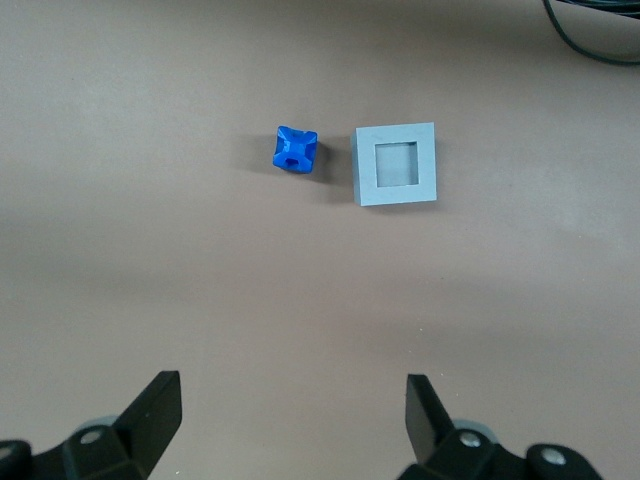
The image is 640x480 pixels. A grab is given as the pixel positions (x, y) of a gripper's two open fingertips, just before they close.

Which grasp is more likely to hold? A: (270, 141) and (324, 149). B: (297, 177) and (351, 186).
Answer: A

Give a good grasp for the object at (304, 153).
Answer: [[268, 146], [323, 155]]

